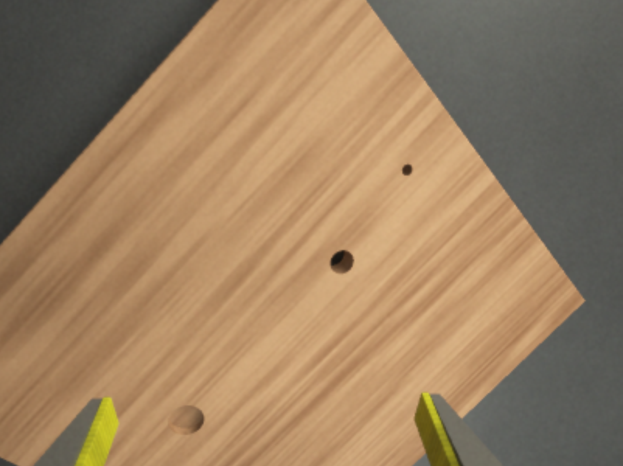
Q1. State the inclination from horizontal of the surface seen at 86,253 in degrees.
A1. 0°.

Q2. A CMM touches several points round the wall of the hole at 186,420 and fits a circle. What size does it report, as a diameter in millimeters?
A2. 13 mm.

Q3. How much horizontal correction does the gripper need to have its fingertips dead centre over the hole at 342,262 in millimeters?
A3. 47 mm.

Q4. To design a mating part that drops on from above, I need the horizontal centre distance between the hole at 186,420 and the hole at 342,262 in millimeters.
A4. 84 mm.

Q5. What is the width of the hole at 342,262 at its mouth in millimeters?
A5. 9 mm.

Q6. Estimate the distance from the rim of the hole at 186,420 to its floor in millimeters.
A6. 4 mm.

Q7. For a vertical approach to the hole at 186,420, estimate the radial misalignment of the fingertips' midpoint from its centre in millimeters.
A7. 38 mm.

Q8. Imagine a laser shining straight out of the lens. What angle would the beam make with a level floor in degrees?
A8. 68°.

